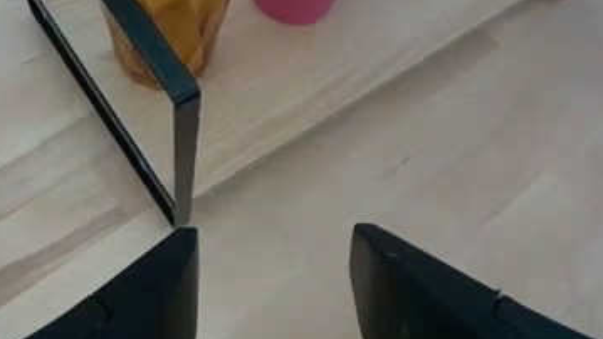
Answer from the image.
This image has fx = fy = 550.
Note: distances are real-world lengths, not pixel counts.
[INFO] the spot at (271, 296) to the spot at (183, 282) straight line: 27 cm
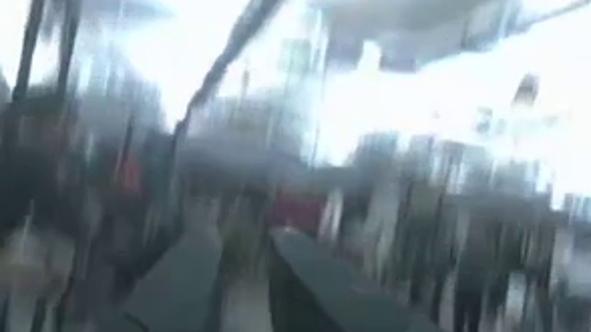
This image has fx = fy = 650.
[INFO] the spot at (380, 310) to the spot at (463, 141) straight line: 422 cm
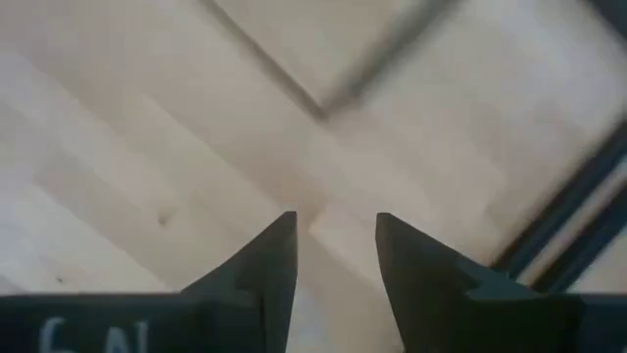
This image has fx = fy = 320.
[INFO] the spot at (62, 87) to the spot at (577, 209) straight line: 57 cm
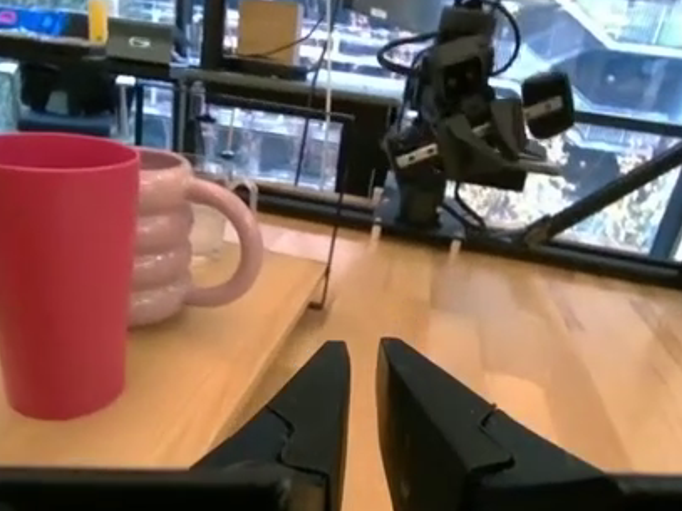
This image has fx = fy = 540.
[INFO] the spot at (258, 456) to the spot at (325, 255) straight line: 60 cm
